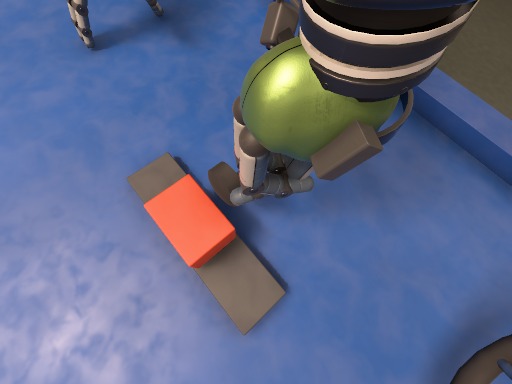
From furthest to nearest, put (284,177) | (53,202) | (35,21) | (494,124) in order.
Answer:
1. (35,21)
2. (494,124)
3. (53,202)
4. (284,177)

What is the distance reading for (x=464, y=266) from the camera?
0.327m

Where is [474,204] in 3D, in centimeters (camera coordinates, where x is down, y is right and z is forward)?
(2.0, 35.4, 36.5)

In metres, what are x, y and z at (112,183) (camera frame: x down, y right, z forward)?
(-0.013, -0.212, 0.333)

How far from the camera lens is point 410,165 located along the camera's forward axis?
383mm

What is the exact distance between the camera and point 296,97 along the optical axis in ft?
0.321

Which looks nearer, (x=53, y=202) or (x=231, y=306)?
(x=231, y=306)

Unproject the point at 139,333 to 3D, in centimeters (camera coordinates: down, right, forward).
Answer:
(16.9, -13.9, 26.9)

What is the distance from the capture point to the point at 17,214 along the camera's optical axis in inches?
12.11

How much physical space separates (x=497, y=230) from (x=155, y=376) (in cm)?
52.2

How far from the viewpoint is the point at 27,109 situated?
36.8 centimetres

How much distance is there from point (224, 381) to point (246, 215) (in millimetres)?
198

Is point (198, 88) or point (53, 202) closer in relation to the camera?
point (53, 202)

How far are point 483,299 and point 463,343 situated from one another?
7.0 cm

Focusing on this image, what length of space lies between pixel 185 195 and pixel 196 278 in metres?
0.115

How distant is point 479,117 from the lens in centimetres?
38.0

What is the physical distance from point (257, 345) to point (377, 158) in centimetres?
33.6

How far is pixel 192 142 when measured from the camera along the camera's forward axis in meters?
0.368

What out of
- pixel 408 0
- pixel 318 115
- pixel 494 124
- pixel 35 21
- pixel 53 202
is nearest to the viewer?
pixel 408 0

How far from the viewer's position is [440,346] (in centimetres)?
28.8

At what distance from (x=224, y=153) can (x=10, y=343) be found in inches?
13.59

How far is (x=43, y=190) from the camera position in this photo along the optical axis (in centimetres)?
32.2

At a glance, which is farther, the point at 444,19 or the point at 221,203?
the point at 221,203
